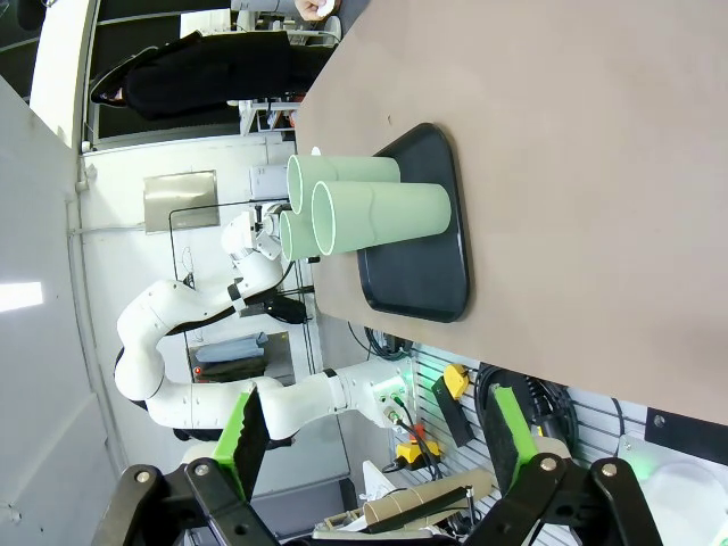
Between the spot at (31,303) and the spot at (375,262), the object deeper in the scene is the spot at (31,303).
The distance between the lens and the spot at (32,205) is 243 cm.
In the depth comparison of the spot at (147,164) and the spot at (296,66), the closer one is the spot at (296,66).
